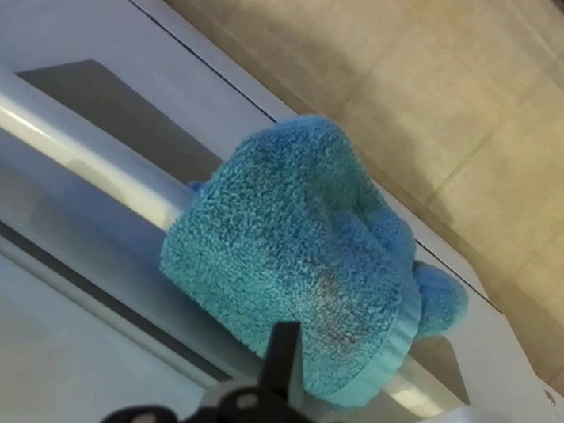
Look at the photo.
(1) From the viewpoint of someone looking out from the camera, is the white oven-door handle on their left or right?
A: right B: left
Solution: B
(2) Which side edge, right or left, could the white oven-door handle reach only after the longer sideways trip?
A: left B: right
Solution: B
